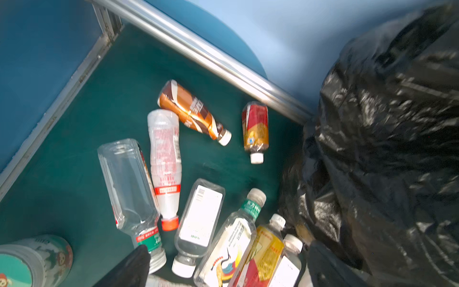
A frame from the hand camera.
Prompt: How far am I from the labelled bottle near (201,213), measured at the fingertips (inches)? No need to be exact.
Response: ~8 inches

